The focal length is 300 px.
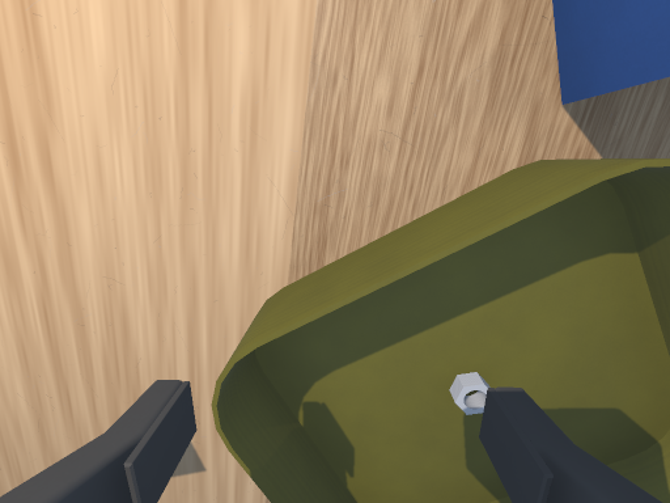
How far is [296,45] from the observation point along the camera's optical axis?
13.5cm

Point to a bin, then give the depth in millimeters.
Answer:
[466, 312], 164 millimeters

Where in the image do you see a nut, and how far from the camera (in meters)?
(466,385), 0.166 meters

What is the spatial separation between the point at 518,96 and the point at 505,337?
0.122 m

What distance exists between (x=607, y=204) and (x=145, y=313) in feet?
0.821

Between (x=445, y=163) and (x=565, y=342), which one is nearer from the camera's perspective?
(x=445, y=163)

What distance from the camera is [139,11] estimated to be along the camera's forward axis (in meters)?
0.134

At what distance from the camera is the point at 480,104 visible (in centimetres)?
13.8

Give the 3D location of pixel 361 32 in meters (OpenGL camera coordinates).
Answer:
(0.012, 0.095, -0.132)

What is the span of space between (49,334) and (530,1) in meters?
0.305

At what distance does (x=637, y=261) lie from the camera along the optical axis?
0.152 metres

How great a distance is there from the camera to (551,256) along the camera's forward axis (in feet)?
0.503

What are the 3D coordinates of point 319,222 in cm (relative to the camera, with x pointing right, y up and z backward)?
(-0.8, 1.5, -15.7)

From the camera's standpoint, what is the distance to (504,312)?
6.43 inches

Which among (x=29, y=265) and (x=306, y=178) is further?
(x=29, y=265)

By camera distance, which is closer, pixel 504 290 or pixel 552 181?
pixel 552 181

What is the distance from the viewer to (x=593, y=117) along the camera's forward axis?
0.450 ft

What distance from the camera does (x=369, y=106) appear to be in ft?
0.460

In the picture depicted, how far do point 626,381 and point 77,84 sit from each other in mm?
326
